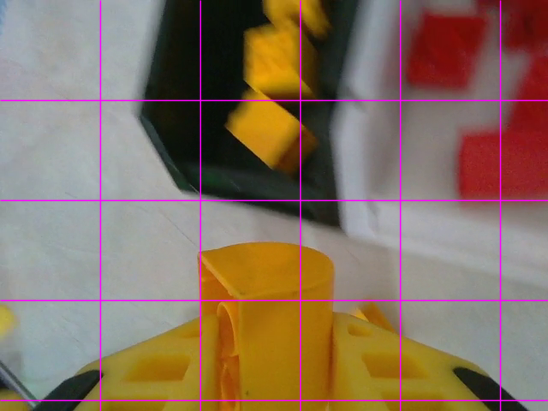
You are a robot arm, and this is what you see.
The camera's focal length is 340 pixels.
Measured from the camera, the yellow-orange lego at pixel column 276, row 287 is 2.9 in away.
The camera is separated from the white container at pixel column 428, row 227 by 6.0 in.
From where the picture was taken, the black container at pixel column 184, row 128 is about 8.4 in away.
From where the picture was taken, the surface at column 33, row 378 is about 13.8 in away.
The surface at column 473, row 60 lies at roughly 6.5 in from the camera.
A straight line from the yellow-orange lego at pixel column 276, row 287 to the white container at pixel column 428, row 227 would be 4.2 in long.
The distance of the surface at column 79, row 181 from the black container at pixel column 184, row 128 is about 7.5 in.
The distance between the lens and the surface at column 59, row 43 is 14.8 in.
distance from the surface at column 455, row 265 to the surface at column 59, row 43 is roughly 17.5 in
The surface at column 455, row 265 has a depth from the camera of 7.2 in.
